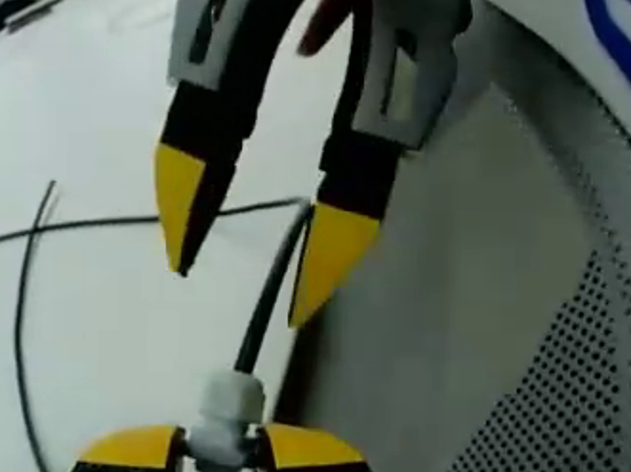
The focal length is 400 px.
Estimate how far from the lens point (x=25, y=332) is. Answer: Depth: 29.3 cm.
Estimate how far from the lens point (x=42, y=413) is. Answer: Depth: 24.8 cm.
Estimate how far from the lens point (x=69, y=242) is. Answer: Depth: 35.6 cm.
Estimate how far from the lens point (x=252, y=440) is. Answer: Depth: 10.7 cm.
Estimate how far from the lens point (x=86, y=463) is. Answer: Depth: 6.7 cm.
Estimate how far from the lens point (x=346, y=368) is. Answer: Depth: 28.0 cm.
